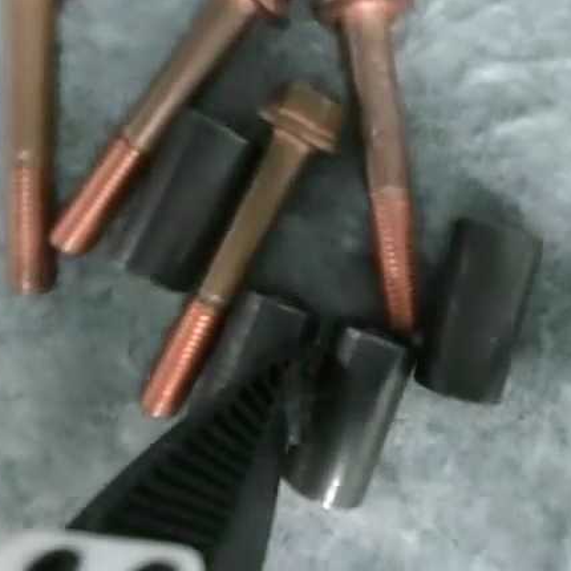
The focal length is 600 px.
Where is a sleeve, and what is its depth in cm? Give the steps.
Location: (349, 417)
Edges: (315, 500), (378, 335)
Span in the image = sqrt((378 - 315)^2 + (500 - 335)^2) = 177 px
True span ≈ 3.4 cm
Distance = focal length * true span / span in the image = 600 * 3.4 / 177 = 11.5 cm
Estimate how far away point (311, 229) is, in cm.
12.8
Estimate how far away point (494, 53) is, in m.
0.125
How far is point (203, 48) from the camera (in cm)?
12.1
